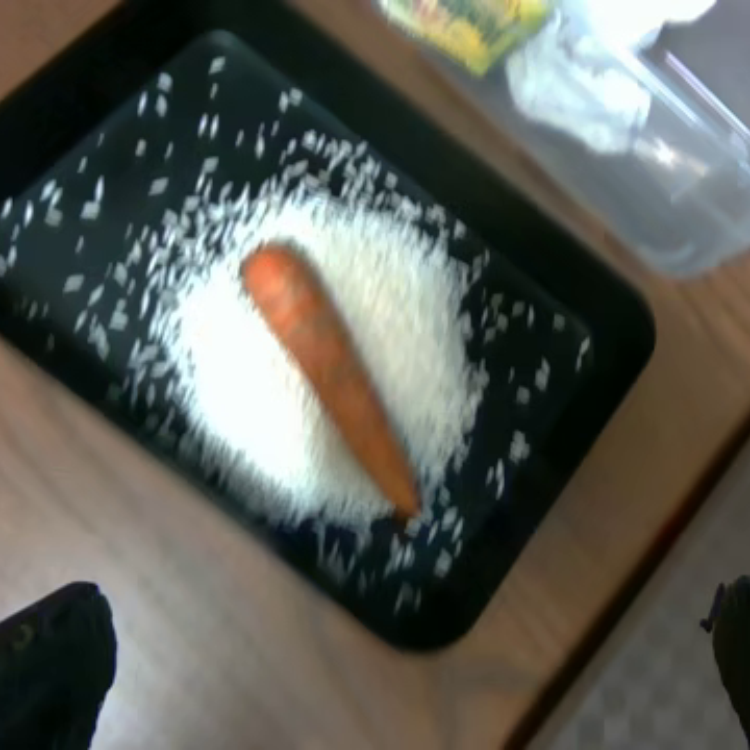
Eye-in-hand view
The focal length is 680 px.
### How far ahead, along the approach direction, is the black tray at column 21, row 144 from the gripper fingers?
I'd say 22.7 centimeters.

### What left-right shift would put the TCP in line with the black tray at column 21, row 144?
Something like 16.4 centimeters left.

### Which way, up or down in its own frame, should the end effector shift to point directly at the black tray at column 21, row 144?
Shift up.

